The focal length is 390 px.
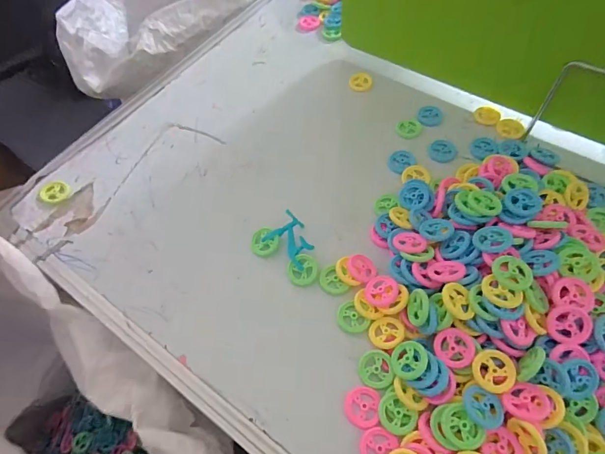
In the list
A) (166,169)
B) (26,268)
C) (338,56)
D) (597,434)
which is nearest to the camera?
(597,434)

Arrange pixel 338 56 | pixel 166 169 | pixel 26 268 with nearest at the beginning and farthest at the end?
pixel 26 268 < pixel 166 169 < pixel 338 56

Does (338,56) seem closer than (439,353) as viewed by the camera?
No

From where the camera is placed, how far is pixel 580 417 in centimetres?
28.3

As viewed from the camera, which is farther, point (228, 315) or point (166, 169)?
point (166, 169)

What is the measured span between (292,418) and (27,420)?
50.7 cm

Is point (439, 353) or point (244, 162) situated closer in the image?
point (439, 353)

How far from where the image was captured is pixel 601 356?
0.946 ft

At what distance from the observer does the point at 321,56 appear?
1.752ft

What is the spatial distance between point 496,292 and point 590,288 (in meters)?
0.078

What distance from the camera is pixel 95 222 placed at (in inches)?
16.42

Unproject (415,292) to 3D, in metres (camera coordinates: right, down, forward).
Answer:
(0.094, 0.055, 0.321)

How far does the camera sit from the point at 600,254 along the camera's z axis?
0.342m

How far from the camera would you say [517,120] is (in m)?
0.450

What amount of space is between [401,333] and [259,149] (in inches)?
10.59

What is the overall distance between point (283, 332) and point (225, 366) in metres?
0.057

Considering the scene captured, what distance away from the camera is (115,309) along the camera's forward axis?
0.361m

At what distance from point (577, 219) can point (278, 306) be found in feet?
0.938

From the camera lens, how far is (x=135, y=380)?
36.2 cm

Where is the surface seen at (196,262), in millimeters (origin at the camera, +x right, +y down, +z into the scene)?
(-105, 35, 383)

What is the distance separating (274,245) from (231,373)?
0.123m

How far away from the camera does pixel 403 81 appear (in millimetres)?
495

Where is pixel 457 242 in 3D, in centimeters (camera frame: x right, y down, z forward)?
(13.6, 1.4, 33.8)
